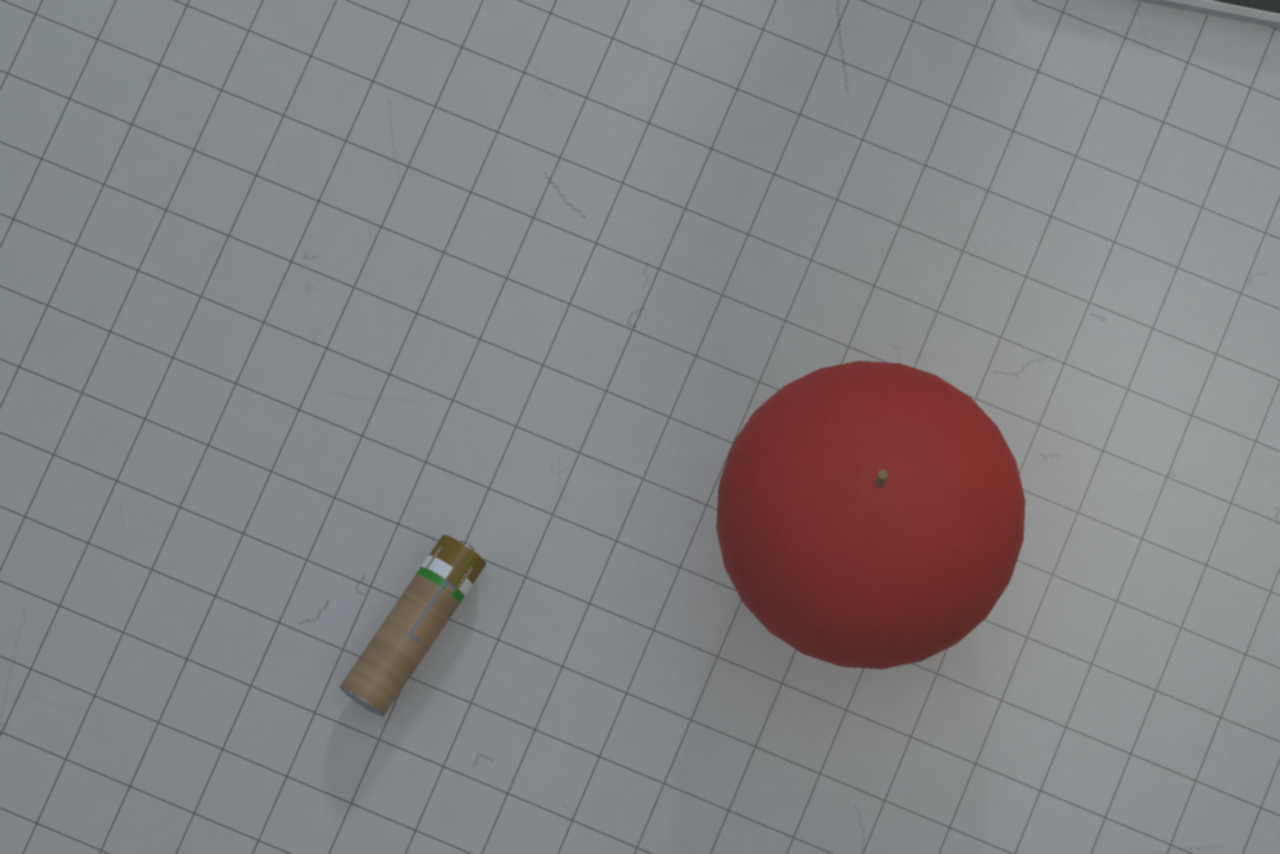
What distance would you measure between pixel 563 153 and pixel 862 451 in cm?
14.7

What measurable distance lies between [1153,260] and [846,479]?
0.462 ft

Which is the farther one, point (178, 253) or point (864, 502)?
point (178, 253)

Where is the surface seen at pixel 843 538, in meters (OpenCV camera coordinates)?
(0.052, 0.028, 1.234)

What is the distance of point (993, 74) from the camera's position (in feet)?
4.397

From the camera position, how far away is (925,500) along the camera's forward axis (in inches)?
48.67

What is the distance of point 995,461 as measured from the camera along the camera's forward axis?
1.251 m

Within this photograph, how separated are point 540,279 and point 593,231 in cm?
2.0

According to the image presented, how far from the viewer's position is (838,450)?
1.239 m

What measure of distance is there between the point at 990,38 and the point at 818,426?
0.155 meters

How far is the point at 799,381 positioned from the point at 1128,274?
11.6cm

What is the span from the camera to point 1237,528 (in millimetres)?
1311

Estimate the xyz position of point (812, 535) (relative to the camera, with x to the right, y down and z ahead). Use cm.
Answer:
(4.4, 2.8, 123.7)

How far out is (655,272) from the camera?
1.325 meters

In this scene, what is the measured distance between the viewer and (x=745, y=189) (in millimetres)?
1331

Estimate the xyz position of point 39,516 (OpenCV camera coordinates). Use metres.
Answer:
(-0.162, 0.024, 1.306)

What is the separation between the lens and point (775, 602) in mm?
1250

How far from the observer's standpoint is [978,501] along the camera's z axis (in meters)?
1.242

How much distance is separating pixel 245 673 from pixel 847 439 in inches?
7.10
